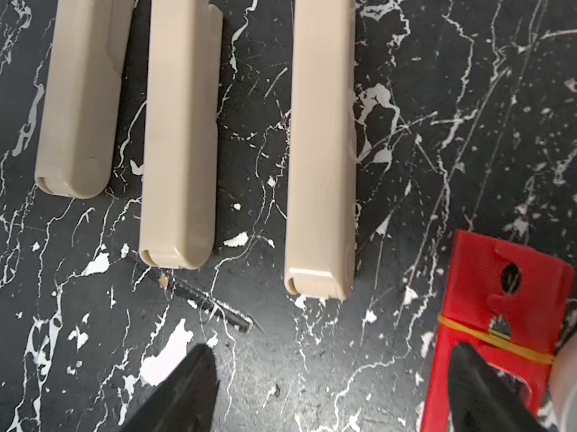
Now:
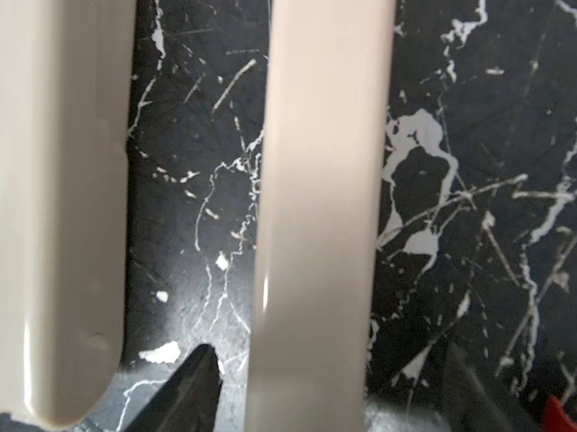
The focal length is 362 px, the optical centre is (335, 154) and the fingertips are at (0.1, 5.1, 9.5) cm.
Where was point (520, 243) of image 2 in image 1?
[436, 149]
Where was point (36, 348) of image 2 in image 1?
[179, 220]
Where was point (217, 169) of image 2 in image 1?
[267, 130]
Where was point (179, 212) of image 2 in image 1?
[246, 156]
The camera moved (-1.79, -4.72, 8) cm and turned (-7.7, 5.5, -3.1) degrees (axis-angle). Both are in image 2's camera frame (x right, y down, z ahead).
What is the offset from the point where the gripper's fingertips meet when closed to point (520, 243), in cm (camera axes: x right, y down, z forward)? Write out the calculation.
Match in image 1: (436, 149)
Lens distortion: small
With the camera's turn undone = (436, 149) rotated by (7.7, -5.5, 3.1) degrees = (402, 105)
Shift in y = 105 - 243 = -138 px
Pixels from centre = 105 - 154 = -49 px
Depth = (focal length · move down - pixels from centre · move ahead) / shift = (362 · (-4.72) - (-49) · 8) / (-138) = (-1708.64 - (-392)) / (-138) = -1316.64 / (-138) = 9.5 cm
Right of the camera ≈ 4.9 cm
Down from the camera ≈ 2.2 cm
From the fingertips = (right, down, depth) - fingertips = (4.9, 2.2, 9.5) - (0.1, 5.1, 9.5) = (4.8, -2.9, 0.0) cm
If I closed now, would that point be between the fingertips? no
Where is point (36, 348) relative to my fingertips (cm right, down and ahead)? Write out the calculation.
Match in image 1: (179, 220)
Lens distortion: small
With the camera's turn undone = (179, 220) rotated by (7.7, -5.5, 3.1) degrees = (136, 163)
Shift in y = 163 - 348 = -185 px
Pixels from centre = 163 - 154 = 9 px
Depth = (focal length · move down - pixels from centre · move ahead) / shift = (362 · (-4.72) - 9 · 8) / (-185) = (-1708.64 - 72) / (-185) = -1780.64 / (-185) = 9.6 cm
Right of the camera ≈ -7.9 cm
Down from the camera ≈ 4.8 cm
From the fingertips = (right, down, depth) - fingertips = (-7.9, 4.8, 9.6) - (0.1, 5.1, 9.5) = (-8.0, -0.3, 0.1) cm
If I closed now, would that point be between the fingertips? no
